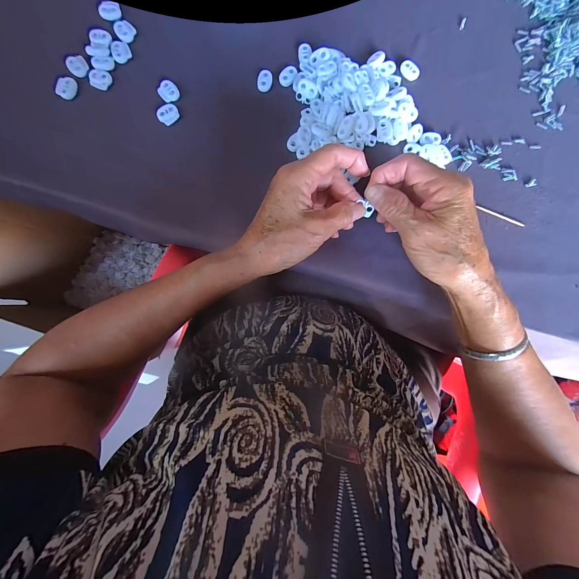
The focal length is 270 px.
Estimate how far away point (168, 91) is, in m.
0.29
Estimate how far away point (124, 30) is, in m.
0.29
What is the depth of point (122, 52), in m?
0.29
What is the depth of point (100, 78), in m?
0.29
